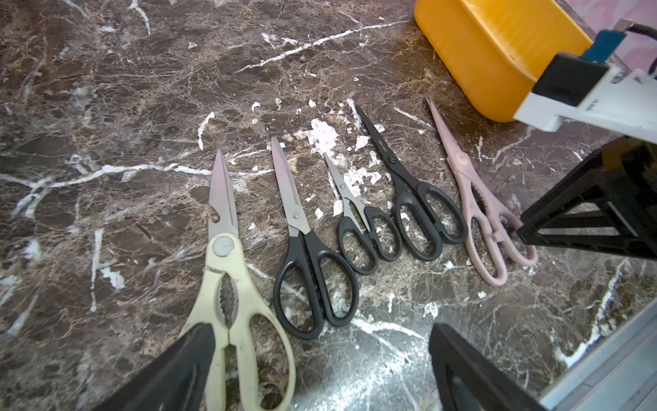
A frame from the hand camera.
Query: Looking at the gripper, is the cream scissors at x=228, y=271 off to its left or its right?
Result: Left.
Query: How much farther forward along the approach axis is the cream scissors at x=228, y=271 than the fingertips (inches)? Roughly is fine.
Result: About 3 inches, forward only.
